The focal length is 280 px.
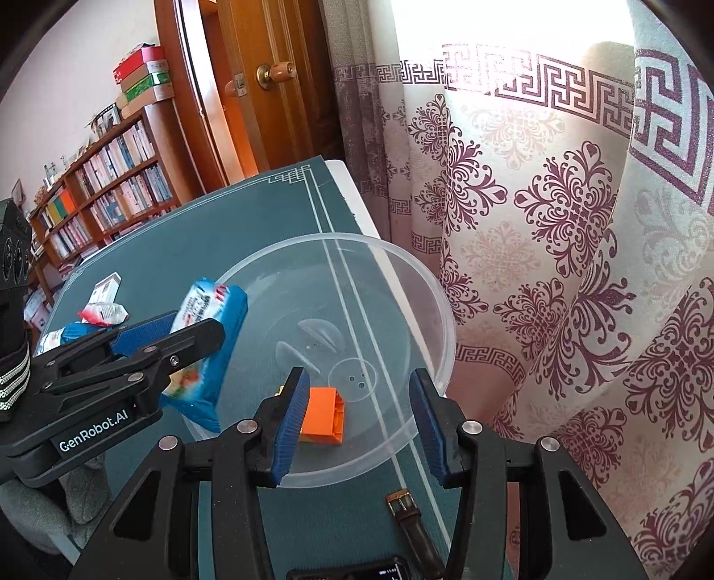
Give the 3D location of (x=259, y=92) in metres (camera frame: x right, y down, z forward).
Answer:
(-0.217, -0.466, 0.447)

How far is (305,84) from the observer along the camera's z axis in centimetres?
59.9

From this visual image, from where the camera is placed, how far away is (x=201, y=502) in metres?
0.143

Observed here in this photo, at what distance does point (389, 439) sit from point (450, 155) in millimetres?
256

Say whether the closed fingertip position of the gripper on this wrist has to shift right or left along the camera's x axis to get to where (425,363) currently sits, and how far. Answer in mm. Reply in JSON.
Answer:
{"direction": "right", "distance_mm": 50}

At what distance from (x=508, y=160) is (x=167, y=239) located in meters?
0.526

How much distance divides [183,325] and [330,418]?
11.0 centimetres

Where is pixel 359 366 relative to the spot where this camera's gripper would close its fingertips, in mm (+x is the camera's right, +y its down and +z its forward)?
(0, 13, 79)

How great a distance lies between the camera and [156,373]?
8.9cm

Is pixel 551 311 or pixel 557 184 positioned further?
pixel 551 311

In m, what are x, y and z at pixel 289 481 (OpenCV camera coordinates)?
(-0.039, 0.102, 0.128)

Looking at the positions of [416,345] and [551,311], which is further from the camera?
[551,311]

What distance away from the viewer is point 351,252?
0.876 ft

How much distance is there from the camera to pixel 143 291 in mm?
320

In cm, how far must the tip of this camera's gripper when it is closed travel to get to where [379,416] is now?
6.8

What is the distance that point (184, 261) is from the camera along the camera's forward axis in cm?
34.4

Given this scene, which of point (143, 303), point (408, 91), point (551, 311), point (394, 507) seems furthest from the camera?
point (408, 91)

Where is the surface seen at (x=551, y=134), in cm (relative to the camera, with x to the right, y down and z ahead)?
(16.7, -14.5, 15.8)

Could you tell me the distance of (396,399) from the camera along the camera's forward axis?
0.187m

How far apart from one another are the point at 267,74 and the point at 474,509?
71.0 cm

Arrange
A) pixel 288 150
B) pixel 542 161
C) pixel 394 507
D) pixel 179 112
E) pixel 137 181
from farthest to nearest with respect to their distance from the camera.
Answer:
pixel 137 181 > pixel 179 112 > pixel 288 150 > pixel 542 161 > pixel 394 507

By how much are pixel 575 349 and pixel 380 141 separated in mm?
780

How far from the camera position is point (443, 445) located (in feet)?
0.231

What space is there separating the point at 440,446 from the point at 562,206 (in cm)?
25.7

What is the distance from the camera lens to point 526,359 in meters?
0.345

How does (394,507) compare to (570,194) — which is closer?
(394,507)

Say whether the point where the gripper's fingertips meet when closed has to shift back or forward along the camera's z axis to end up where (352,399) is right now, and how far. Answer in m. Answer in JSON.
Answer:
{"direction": "forward", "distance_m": 0.061}
